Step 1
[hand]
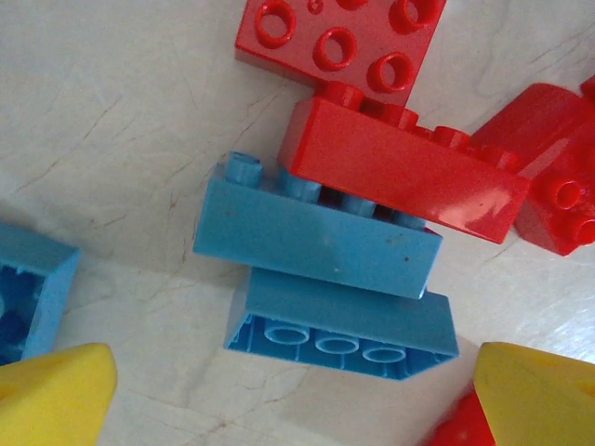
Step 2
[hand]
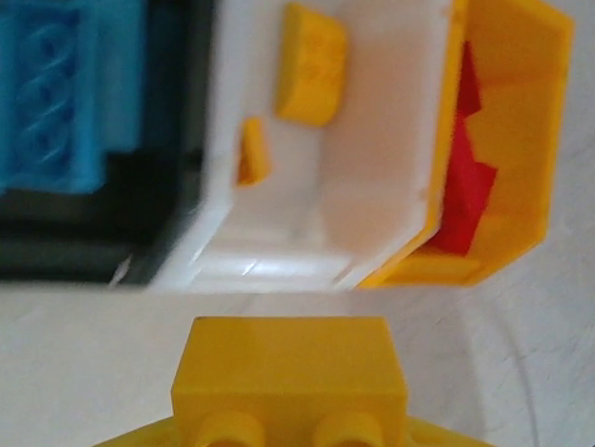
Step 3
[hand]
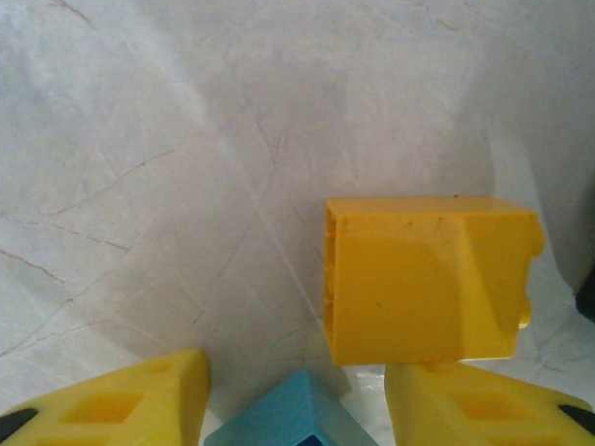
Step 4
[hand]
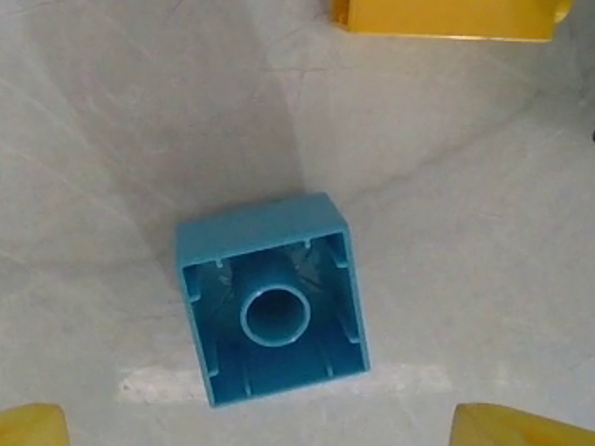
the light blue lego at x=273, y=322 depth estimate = 0.130 m.
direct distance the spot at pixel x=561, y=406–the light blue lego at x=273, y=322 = 0.087 m.
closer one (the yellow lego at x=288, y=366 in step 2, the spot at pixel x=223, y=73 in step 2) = The yellow lego at x=288, y=366 in step 2.
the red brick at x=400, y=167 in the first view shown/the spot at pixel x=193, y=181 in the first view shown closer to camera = The red brick at x=400, y=167 in the first view shown.
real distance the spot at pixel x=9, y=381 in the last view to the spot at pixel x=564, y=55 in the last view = 0.138 m.
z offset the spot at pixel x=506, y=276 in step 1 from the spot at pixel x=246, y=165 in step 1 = 0.054 m.
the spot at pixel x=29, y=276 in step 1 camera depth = 0.095 m.
